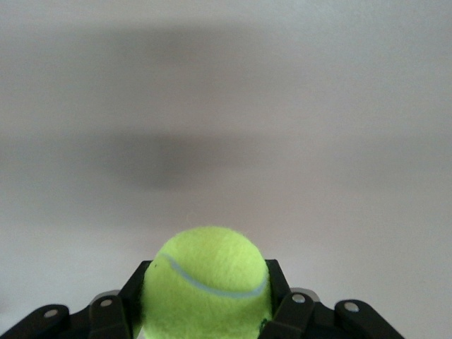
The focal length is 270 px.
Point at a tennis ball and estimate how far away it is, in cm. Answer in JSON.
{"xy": [206, 285], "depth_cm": 11.6}
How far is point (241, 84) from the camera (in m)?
0.274
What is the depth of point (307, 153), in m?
0.307
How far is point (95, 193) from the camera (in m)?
0.356
